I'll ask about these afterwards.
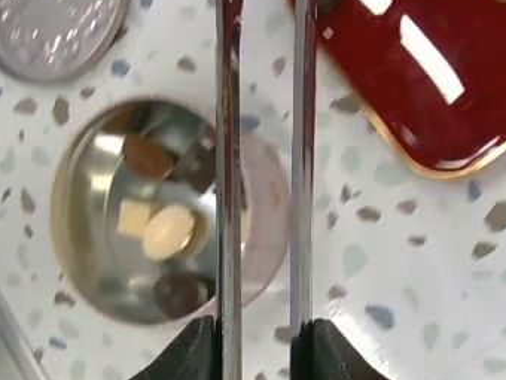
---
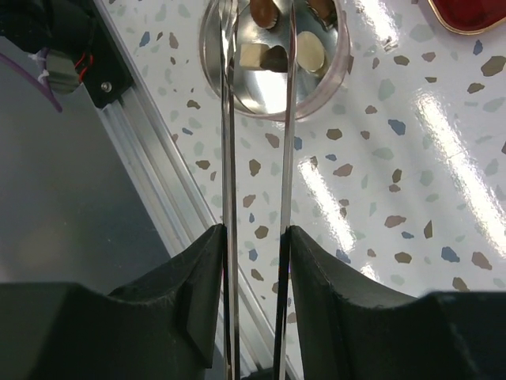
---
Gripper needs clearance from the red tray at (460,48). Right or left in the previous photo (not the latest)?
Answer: left
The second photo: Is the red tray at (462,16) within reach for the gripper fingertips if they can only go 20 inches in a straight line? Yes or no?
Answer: yes
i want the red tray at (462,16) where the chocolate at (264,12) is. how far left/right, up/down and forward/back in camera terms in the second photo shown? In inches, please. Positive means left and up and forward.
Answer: [6.7, 1.0, 1.4]
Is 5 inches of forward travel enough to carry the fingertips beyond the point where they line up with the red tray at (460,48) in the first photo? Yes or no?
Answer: no
